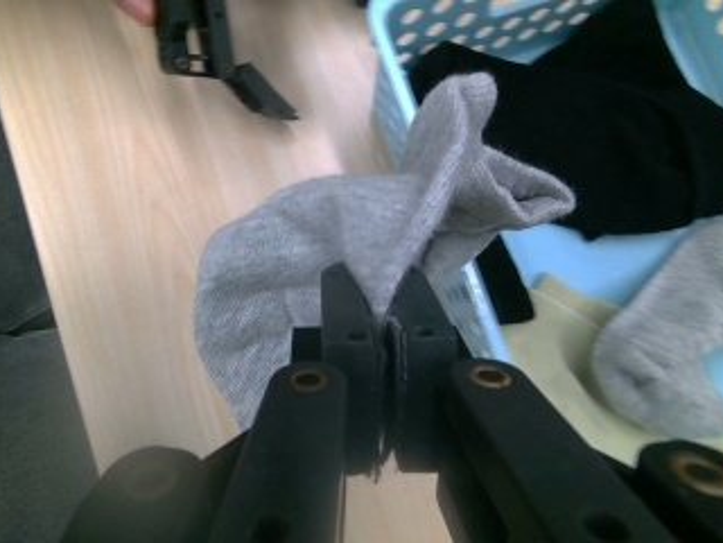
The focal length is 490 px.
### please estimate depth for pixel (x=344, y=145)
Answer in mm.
Around 278 millimeters

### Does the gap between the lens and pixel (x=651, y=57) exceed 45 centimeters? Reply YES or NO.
NO

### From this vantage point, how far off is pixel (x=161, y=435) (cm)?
Around 25.5 centimeters

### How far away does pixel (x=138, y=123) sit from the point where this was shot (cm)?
Around 27.2 centimeters

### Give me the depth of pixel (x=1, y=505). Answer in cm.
Around 30.8 centimeters

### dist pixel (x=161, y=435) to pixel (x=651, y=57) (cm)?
Around 33.4 centimeters

